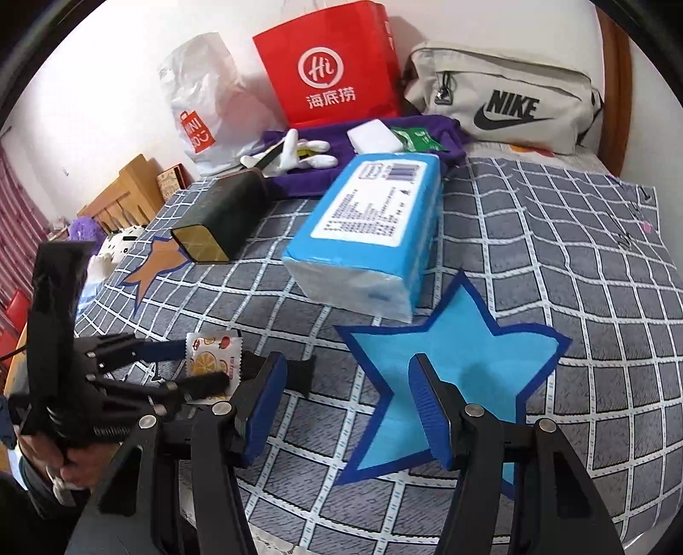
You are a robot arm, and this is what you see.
(1) What margin of depth does the spot at pixel (428, 166) have over the spot at pixel (360, 410)?
Solution: About 6 cm
(2) Distance to the spot at pixel (267, 141) exceeds distance to the spot at pixel (395, 113) by how much?
Solution: About 7 cm
(3) what's the real distance the spot at pixel (402, 152) to the spot at pixel (336, 193)
Solution: About 13 cm
(4) Depth to the spot at pixel (402, 152), please.
Solution: About 28 cm
(5) Can you tell how far the spot at pixel (336, 193) is from the camera?
Solution: About 21 cm
